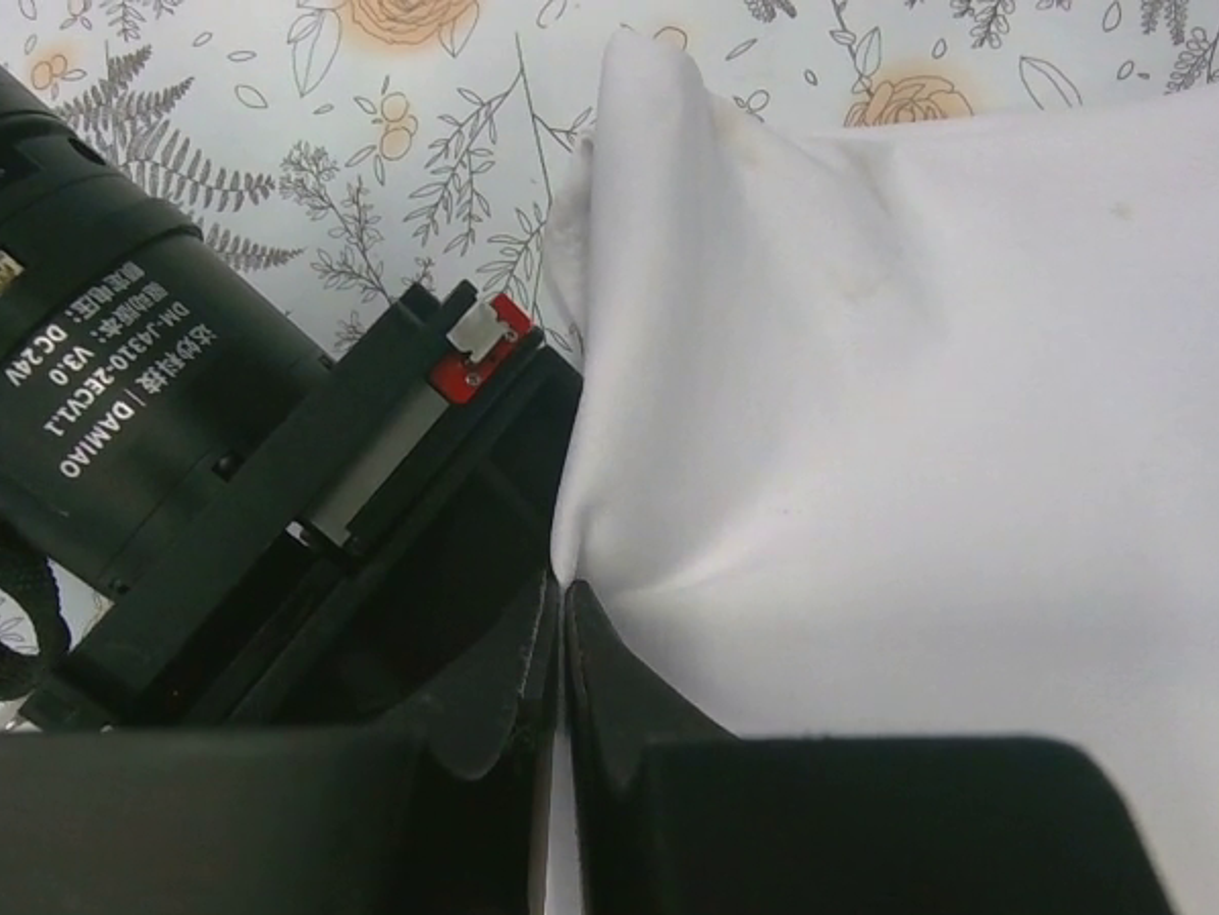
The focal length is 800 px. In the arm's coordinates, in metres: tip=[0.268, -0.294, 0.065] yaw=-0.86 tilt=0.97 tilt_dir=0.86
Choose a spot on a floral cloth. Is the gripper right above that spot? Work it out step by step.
Floral cloth: at (357, 147)
Where the gripper would land: (577, 589)
Error right in the image ≈ -0.069 m
Error up in the image ≈ 0.120 m
Image right, in the arm's axes = (cos(yaw), sin(yaw)) = (cos(-0.86), sin(-0.86)) = (0.652, -0.758)
Image up, in the arm's axes = (-sin(yaw), cos(yaw)) = (0.758, 0.652)
Move = error right × image right + error up × image up = -0.069 × (0.652, -0.758) + 0.120 × (0.758, 0.652) = (0.046, 0.131) m
Goal = tip + move = (0.268, -0.294) + (0.046, 0.131) = (0.314, -0.163) m
Distance to move = √(0.046² + 0.131²) = 0.139 m
Lined up (within 0.02 m)? 0.139 ≥ 0.02, so no
